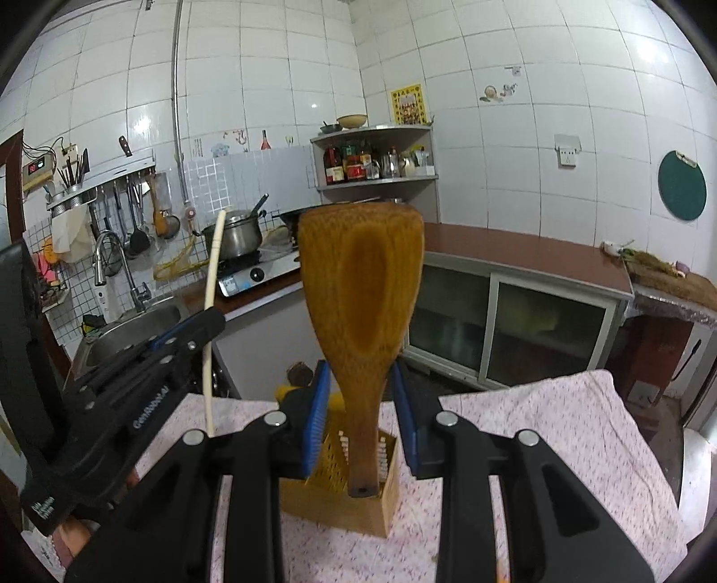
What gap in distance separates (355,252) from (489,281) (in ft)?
3.480

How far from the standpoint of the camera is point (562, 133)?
92.3 centimetres

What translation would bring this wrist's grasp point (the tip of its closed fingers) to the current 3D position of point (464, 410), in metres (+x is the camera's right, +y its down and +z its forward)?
(0.167, 0.148, 0.262)

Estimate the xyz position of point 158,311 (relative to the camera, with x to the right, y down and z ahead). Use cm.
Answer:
(-83.3, 7.2, 92.6)

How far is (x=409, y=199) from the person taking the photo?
1793mm

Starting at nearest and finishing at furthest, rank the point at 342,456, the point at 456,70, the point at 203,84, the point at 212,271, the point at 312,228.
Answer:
the point at 312,228 → the point at 212,271 → the point at 342,456 → the point at 203,84 → the point at 456,70

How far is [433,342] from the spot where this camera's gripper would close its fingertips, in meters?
1.366

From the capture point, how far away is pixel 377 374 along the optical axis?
109 mm

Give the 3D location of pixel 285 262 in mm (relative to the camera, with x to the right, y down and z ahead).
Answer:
(-285, -123, 1033)

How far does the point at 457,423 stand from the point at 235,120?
160.5 cm

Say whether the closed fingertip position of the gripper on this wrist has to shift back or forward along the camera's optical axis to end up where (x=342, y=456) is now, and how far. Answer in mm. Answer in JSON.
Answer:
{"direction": "forward", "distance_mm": 148}

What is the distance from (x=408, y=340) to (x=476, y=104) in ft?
4.683

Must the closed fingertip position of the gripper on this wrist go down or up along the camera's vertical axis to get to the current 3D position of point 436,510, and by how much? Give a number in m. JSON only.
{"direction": "down", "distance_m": 0.226}

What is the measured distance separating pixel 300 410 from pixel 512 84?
167.8 cm

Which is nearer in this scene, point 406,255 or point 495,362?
point 406,255

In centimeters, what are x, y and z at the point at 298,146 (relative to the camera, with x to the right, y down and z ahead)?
(-36.5, -89.1, 146.5)

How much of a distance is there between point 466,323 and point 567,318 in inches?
19.07

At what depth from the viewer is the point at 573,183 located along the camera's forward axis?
993mm

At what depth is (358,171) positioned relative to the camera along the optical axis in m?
1.504

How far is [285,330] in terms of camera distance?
1101 millimetres

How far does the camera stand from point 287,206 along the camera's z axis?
152.3cm

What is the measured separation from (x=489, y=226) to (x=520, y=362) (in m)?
0.819

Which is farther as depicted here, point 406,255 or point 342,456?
point 342,456

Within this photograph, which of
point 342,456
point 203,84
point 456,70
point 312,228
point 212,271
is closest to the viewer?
point 312,228

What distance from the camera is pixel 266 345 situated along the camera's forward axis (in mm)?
1048

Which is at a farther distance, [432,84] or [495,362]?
[432,84]

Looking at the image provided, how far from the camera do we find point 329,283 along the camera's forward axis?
92 mm
